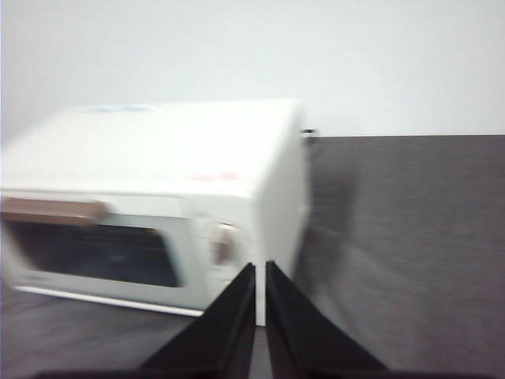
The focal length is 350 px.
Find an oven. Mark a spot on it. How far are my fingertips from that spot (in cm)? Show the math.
Where the fingertips would meet: at (261, 273), depth: about 12.3 cm
Oven: at (158, 205), depth: about 31.6 cm
Forward = object depth - fingertip depth = 31.6 - 12.3 = 19.3 cm
Right of the fingertips: about -9.0 cm
Down from the fingertips: about -1.4 cm
Distance = sqrt(forward^2 + right^2 + down^2) = sqrt(19.3^2 + (-9.0)^2 + (-1.4)^2) = 21.3 cm
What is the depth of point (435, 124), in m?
0.685
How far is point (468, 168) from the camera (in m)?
0.599
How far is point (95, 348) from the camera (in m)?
0.423
